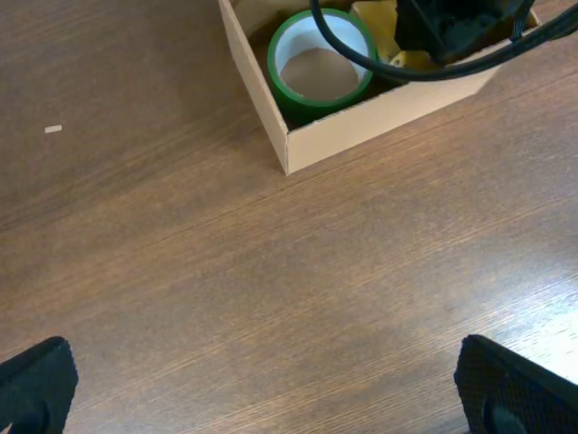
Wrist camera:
The left/right displacement of the green tape roll relative to the tool tip is 0.024 m right.
In the pointing direction, the distance still to close between the jaws and the green tape roll is 0.319 m.
In the eye-in-hand camera, the up/down gap between the gripper's aim and the green tape roll is 0.061 m up.
